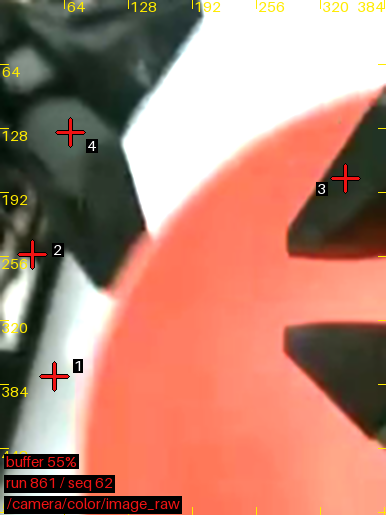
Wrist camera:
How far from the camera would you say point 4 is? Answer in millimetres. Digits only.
246
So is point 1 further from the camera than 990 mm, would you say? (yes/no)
No
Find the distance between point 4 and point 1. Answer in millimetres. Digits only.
189
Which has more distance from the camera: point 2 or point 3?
point 2
